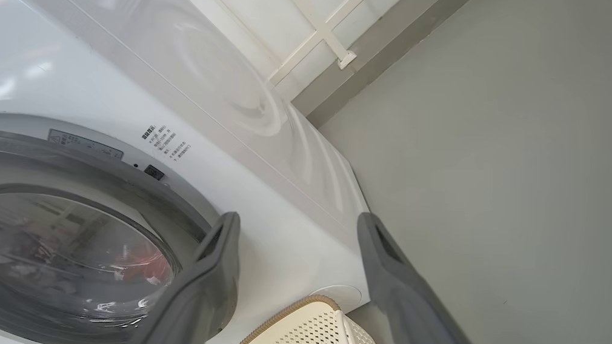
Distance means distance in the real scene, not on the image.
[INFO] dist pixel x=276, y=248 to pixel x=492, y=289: 331 mm
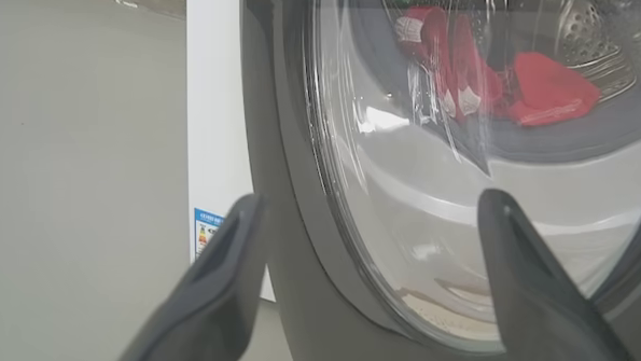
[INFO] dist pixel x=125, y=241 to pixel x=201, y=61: 354 mm
